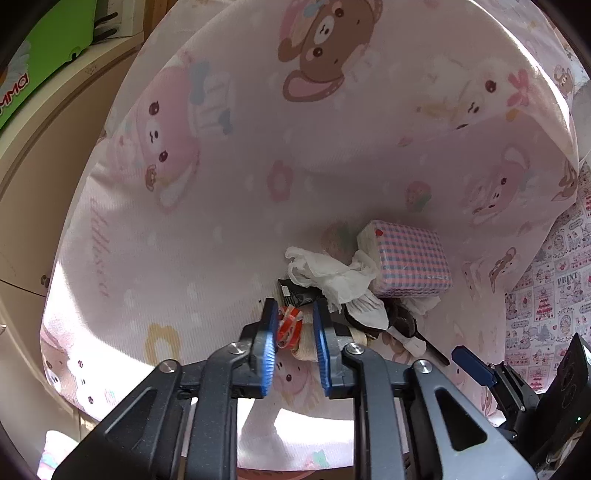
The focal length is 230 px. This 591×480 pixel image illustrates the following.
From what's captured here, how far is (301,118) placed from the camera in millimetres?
122

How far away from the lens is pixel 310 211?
16.3cm

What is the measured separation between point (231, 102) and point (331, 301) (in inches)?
5.11

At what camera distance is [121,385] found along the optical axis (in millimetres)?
89

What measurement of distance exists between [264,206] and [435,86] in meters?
0.129

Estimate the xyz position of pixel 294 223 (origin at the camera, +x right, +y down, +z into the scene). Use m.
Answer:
(0.000, -0.017, 0.160)

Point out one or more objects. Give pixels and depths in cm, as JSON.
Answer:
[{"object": "red-white wrapper", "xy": [290, 327], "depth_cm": 12.3}]

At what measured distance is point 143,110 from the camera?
78mm

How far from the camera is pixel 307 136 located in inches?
5.17

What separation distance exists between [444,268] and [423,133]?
10.8cm

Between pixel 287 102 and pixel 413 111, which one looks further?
pixel 287 102

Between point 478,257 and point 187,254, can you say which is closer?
point 187,254

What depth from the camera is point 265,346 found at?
3.21 inches

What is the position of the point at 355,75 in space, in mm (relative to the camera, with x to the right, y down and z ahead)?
(35, -97, 98)

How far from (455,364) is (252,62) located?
1.049 feet

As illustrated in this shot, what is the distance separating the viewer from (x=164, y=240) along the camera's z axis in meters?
0.121

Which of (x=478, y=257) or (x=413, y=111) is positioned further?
(x=478, y=257)

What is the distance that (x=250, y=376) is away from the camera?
0.227ft
